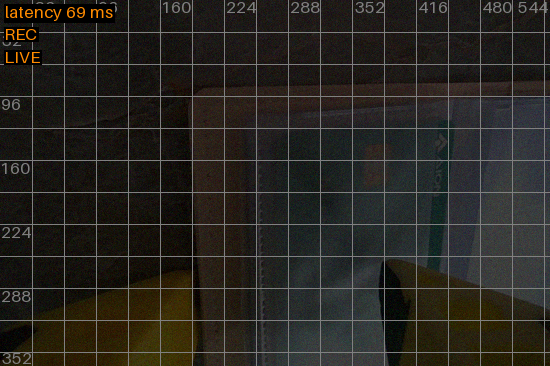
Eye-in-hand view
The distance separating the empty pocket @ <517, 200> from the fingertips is 4 inches.
